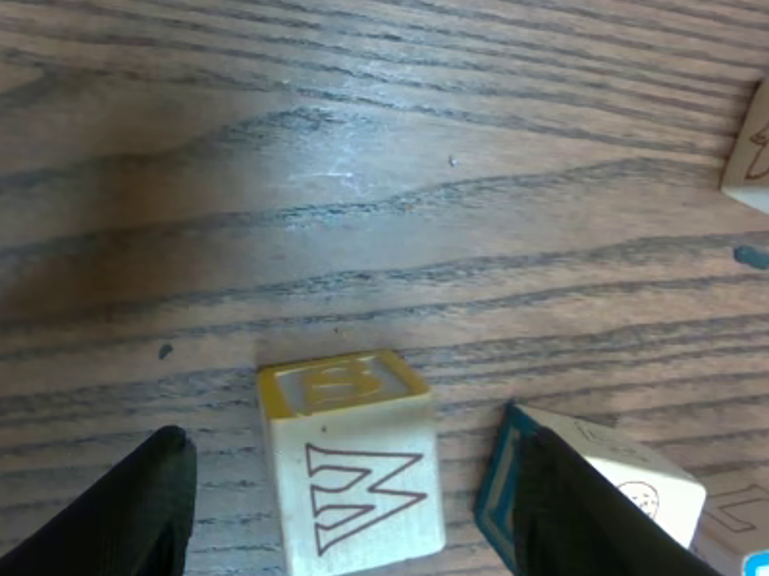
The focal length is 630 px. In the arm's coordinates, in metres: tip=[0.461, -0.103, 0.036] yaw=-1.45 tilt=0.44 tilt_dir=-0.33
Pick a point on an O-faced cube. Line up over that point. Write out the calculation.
O-faced cube: at (345, 403)
Going straight down, the gripper lands at: (325, 432)
Gap right in the image ≈ 0.004 m
Gap up in the image ≈ 0.005 m
Image right, in the arm's axes = (cos(yaw), sin(yaw)) = (cos(-1.45), sin(-1.45)) = (0.121, -0.993)
Image up, in the arm's axes = (-sin(yaw), cos(yaw)) = (0.993, 0.121)
Move = gap right · image right + gap up · image up = 0.004 · (0.121, -0.993) + 0.005 · (0.993, 0.121) = (0.005, -0.003) m
Target = tip + move = (0.461, -0.103) + (0.005, -0.003) = (0.466, -0.106) m
Length of the move = √(0.005² + (-0.003)²) = 0.006 m
Lined up to begin with (within 0.02 m)? 0.006 < 0.02, so yes
